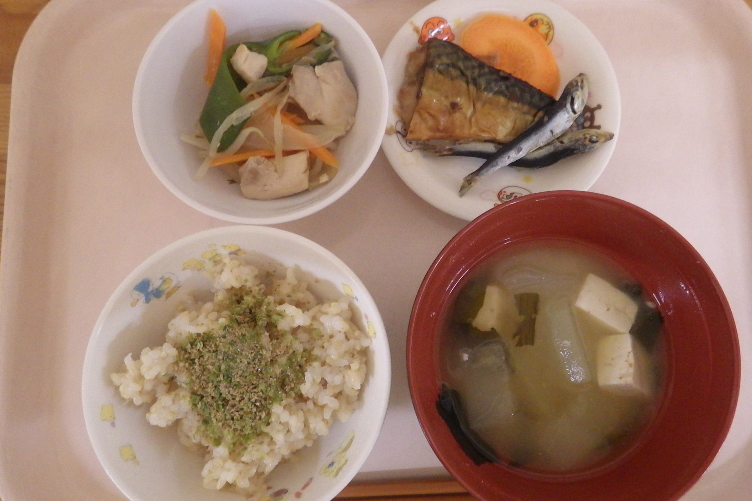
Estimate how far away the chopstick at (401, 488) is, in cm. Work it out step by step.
Edge pixels: (335, 496), (465, 489)
Physical size ≈ 5.8 cm
Size in the image = √((465 - 335)² + (496 - 489)²) = 130 px
Focal length ≈ 660 px
Depth = focal length · physical size / size in the image = 660 · 5.8 / 130 = 29.4 cm
